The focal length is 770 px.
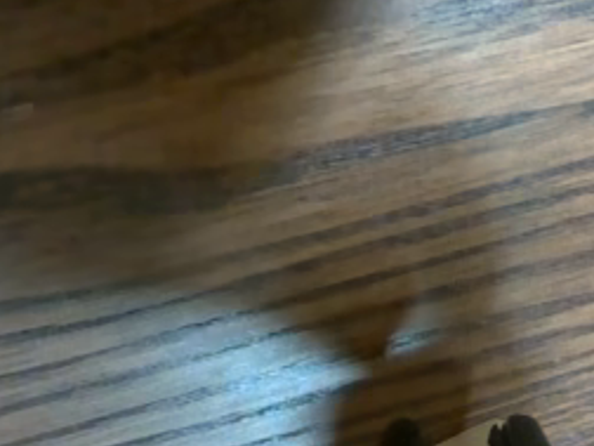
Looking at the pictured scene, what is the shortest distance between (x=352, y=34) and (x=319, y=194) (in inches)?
0.76

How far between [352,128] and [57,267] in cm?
3.6

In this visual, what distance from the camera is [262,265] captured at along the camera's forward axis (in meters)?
0.093

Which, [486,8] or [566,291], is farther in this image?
[566,291]

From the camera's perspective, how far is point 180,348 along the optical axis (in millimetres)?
98

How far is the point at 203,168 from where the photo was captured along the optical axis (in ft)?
0.280

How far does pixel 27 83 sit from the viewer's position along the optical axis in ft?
0.258

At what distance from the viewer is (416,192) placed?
90mm

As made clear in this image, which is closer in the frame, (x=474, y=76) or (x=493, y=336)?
(x=474, y=76)

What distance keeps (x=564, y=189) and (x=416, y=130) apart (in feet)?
0.071

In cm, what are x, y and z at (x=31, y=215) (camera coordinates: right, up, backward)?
(-2.7, 0.1, -8.6)

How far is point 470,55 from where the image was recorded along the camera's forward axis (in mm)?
81

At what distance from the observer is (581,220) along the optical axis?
94mm

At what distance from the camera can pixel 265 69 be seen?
0.080 metres

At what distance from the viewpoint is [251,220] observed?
89 millimetres

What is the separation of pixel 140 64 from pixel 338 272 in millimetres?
34

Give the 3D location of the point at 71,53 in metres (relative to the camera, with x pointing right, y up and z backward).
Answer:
(-0.021, 0.016, -0.077)

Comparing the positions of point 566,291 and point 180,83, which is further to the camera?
point 566,291

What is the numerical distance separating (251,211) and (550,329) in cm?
4.6

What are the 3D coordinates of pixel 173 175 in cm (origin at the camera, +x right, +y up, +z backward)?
(-1.3, 0.5, -8.5)
